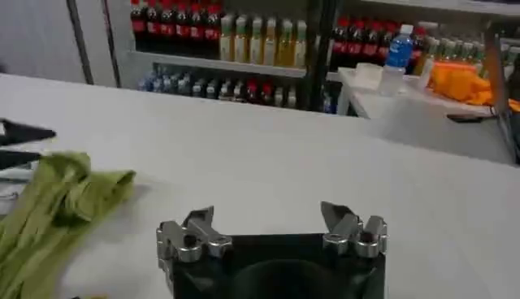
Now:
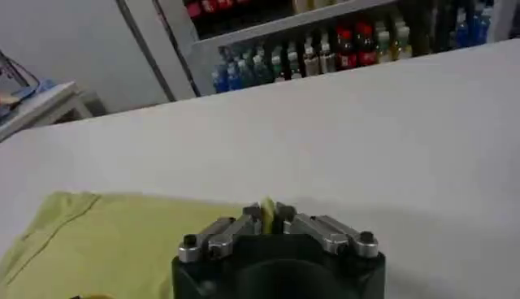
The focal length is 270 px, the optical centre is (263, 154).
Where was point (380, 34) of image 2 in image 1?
[277, 96]
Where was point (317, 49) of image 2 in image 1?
[231, 91]
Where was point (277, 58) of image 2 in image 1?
[198, 87]
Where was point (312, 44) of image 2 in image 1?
[229, 86]
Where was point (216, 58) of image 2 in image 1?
[147, 71]
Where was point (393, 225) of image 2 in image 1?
[189, 162]
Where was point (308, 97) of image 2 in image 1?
[187, 107]
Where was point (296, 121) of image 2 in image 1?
[173, 117]
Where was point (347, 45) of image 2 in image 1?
[252, 96]
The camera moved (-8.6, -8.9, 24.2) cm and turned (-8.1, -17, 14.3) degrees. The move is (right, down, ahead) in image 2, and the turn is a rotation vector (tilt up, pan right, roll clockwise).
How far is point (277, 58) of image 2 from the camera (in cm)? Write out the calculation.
Same point in image 1: (198, 87)
Lens distortion: small
With the camera's turn undone = (198, 87) rotated by (8.1, 17, -14.3) degrees = (258, 57)
Shift in x = 258 - 277 = -19 px
Pixels from centre = 258 - 263 = -5 px
Depth = (focal length * move right - pixels from centre * move ahead) / shift = (270 * (-8.6) - (-5) * 24.2) / (-19) = (-2322 - (-121)) / (-19) = -2201 / (-19) = 115.8 cm
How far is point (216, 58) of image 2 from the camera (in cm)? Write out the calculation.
Same point in image 1: (147, 71)
Lens distortion: small
With the camera's turn undone = (147, 71) rotated by (8.1, 17, -14.3) degrees = (209, 58)
Shift in x = 209 - 216 = -7 px, too small to triangulate
Depth ≈ 146.6 cm
